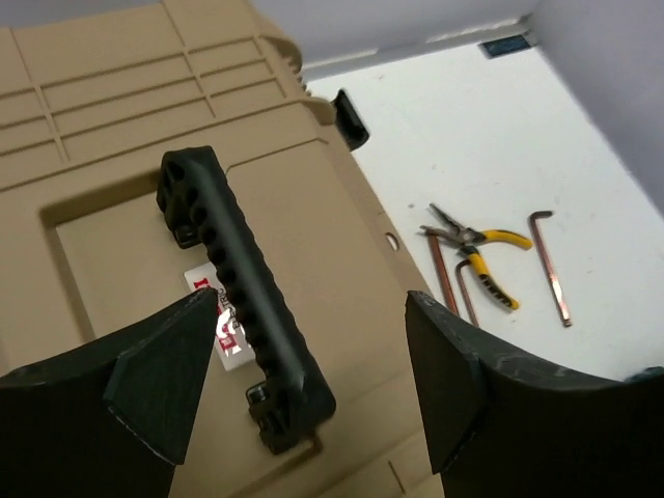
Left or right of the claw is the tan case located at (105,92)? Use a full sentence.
Aligning the TCP with the tan case requires a shift to the left.
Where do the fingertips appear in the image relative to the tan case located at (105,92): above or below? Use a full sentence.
The fingertips appear below the tan case located at (105,92) in the image.
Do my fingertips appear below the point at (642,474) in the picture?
No.
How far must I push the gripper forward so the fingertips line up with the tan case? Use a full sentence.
Ignoring sideways offset, the tan case is ahead of the fingertips along the gripper's pointing direction by 13.4 cm.
